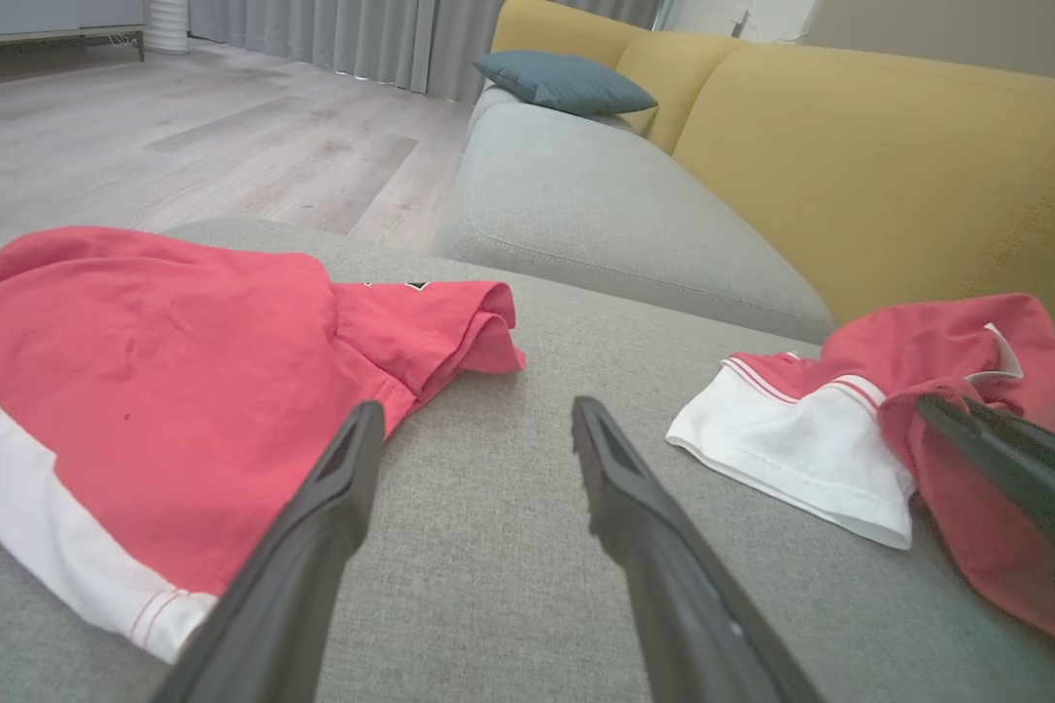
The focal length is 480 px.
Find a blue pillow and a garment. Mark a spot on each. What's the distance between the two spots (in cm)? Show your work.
Blue pillow: pixel (563, 82), depth ≈ 147.2 cm
Garment: pixel (924, 343), depth ≈ 28.1 cm
Difference in the image plane ≈ 89.2 cm
Depth difference = 147.2 - 28.1 = 119.1 cm
Distance = √(difference in the image plane² + depth difference²) = √(89.2² + 119.1²) = 148.8 cm
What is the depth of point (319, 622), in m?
0.069
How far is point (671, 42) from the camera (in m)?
1.723
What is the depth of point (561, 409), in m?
0.270
